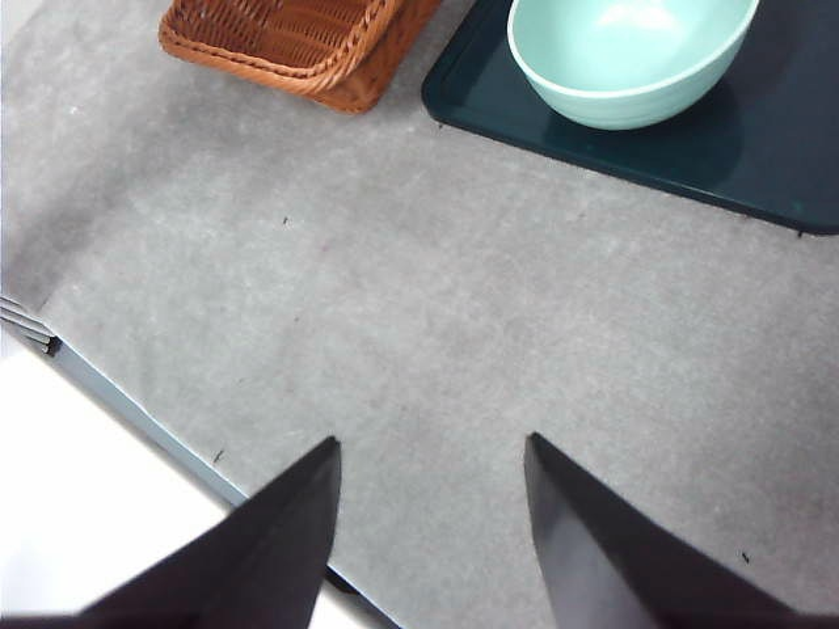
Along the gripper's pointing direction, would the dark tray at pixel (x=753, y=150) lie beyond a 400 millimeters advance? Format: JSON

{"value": false}

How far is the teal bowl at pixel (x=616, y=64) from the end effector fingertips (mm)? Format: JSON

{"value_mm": 308}

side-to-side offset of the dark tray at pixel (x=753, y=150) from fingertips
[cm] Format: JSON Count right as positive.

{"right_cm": 16.4}

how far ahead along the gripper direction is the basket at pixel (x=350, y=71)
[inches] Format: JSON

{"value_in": 10.8}

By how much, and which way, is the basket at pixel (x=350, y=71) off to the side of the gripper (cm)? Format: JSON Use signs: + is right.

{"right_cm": -4.7}

